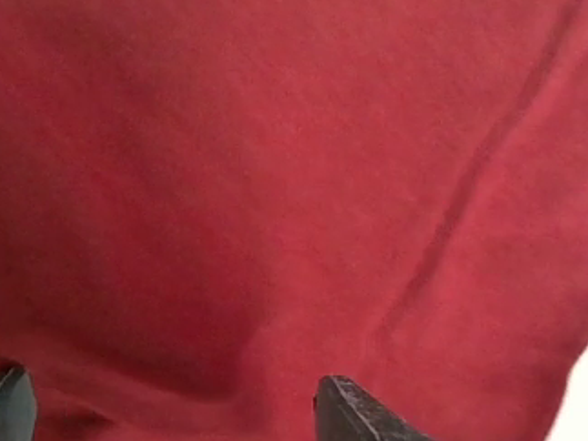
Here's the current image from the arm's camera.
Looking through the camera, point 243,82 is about 15.0 cm away.
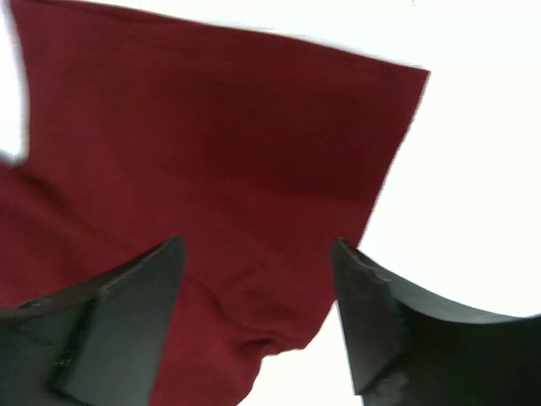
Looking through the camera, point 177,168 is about 17.6 cm away.
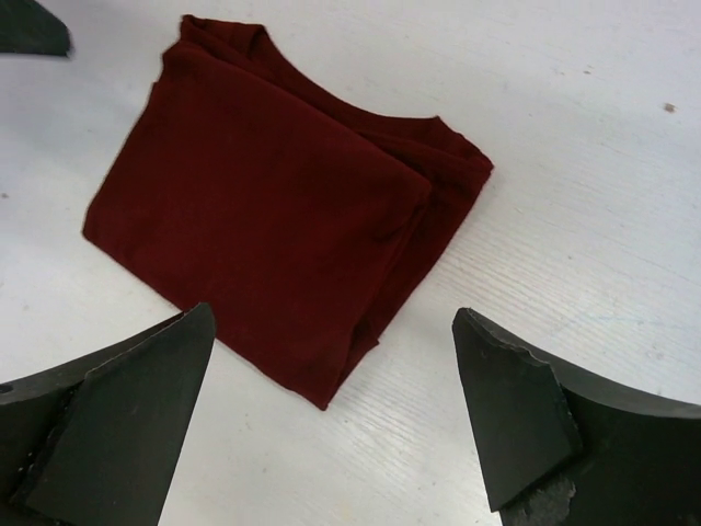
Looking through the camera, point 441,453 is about 28.4 cm away.
